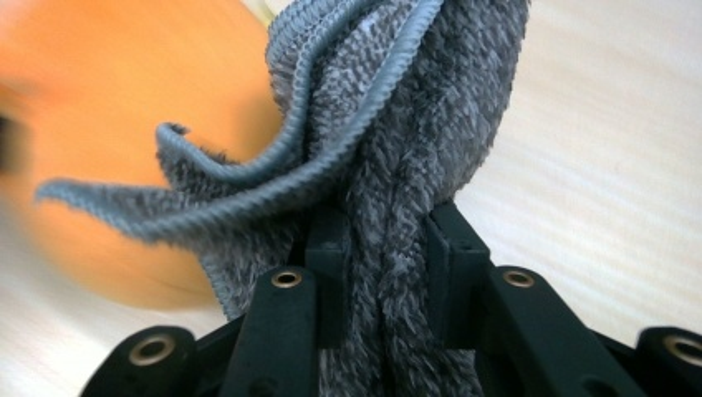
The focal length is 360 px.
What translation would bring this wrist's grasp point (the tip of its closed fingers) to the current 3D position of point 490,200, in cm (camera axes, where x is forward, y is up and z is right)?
(8.9, 0.7, 7.0)

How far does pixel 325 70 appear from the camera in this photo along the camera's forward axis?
8.8cm

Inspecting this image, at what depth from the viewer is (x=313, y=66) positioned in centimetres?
8.9

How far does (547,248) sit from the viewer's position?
0.628ft

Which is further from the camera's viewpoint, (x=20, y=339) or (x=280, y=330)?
(x=20, y=339)

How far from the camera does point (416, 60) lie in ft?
0.296

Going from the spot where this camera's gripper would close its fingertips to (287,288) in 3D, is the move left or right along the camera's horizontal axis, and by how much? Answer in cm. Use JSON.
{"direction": "left", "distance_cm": 2.1}

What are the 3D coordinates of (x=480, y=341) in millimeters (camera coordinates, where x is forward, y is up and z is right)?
(73, -29, 27)

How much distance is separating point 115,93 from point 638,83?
0.331 metres

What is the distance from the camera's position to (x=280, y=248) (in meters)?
0.093

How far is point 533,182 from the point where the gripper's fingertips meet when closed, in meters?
0.137

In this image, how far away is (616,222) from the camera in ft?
0.651

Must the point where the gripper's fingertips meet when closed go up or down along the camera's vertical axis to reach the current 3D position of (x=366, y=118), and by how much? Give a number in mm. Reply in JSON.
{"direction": "up", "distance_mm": 27}

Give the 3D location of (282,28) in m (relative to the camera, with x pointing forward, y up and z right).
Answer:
(0.094, 0.045, -0.018)

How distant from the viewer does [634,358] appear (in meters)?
0.060

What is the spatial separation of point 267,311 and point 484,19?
3.29 inches

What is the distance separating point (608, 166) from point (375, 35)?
19.6 cm

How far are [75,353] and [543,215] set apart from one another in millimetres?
246

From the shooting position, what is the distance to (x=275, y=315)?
6.0 centimetres

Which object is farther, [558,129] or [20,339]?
[558,129]

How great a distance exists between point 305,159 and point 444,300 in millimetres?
47

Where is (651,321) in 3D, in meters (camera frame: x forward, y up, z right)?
(0.178, -0.061, 0.151)

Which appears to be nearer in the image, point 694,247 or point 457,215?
point 457,215

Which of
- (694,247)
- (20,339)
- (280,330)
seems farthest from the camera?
(694,247)

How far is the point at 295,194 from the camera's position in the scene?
8.5 centimetres

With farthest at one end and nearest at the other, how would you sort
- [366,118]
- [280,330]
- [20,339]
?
[20,339] → [366,118] → [280,330]

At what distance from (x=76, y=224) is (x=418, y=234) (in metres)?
0.181
